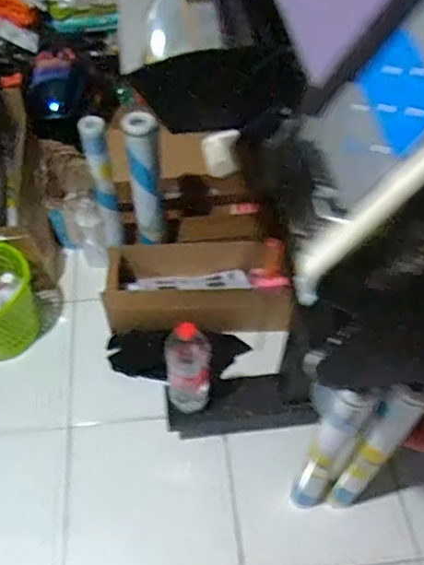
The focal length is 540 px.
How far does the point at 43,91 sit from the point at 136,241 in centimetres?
50.6

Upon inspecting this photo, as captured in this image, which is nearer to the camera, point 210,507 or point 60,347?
point 210,507

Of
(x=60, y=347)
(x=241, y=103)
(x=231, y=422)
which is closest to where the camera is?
(x=241, y=103)

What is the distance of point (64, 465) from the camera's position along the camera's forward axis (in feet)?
4.410

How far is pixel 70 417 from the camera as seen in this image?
4.521 ft

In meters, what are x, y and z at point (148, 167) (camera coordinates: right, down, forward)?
(-0.142, -0.258, 1.216)

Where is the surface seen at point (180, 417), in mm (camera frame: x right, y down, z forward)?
(-78, 329, 1316)

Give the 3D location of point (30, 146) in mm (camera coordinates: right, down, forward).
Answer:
(-529, -398, 1572)

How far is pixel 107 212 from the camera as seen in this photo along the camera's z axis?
4.509 feet

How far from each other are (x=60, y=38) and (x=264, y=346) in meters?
1.063

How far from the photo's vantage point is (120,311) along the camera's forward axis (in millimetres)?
1414

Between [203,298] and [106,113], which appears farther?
[106,113]

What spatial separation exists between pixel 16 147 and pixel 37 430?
83.8 centimetres

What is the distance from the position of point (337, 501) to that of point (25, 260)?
0.982 m

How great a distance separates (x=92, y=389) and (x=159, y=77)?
0.875 metres

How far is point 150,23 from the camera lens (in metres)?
1.143

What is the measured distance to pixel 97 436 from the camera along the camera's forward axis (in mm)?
1375

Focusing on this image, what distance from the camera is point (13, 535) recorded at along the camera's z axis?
125.8cm

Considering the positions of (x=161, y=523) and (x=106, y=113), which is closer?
(x=161, y=523)

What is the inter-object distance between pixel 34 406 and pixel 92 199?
56.9 cm

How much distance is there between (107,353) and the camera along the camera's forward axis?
145.5cm

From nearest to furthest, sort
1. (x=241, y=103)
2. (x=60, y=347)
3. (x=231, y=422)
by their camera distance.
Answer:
(x=241, y=103), (x=231, y=422), (x=60, y=347)

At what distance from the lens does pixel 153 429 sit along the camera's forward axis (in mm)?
1378
